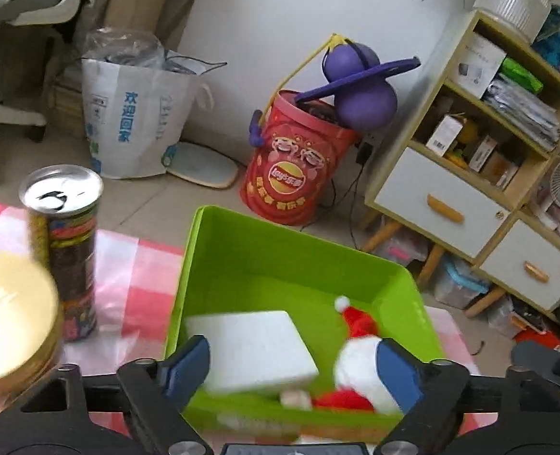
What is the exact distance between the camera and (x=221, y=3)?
1.02m

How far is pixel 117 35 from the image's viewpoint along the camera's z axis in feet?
2.65

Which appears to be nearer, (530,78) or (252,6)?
(530,78)

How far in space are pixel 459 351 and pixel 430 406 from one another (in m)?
0.43

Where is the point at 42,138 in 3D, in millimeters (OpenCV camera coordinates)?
(-766, -304, 956)

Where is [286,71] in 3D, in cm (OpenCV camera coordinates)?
(1.6, -50.3, 108.7)

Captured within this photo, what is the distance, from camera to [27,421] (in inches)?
2.20

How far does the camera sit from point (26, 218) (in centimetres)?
17.6

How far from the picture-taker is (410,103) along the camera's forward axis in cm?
93.1

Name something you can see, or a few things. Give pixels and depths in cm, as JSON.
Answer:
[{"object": "green bin", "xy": [247, 244], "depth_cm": 36.8}, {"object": "red bucket", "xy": [296, 163], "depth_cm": 97.6}, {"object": "tall chip can", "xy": [62, 244], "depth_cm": 18.8}, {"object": "white sponge block", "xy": [257, 350], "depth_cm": 26.5}, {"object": "Santa plush", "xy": [361, 354], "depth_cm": 27.8}, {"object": "pink checked tablecloth", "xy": [138, 273], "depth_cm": 32.5}]

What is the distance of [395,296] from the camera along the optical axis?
0.40m

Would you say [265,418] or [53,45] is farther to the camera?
[53,45]

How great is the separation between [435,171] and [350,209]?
37.8cm

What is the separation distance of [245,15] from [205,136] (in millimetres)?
455

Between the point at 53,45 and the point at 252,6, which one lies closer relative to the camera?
the point at 252,6

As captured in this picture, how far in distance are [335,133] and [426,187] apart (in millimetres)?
279

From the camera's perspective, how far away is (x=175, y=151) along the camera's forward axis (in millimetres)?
1149

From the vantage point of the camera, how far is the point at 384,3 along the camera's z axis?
89.1 centimetres
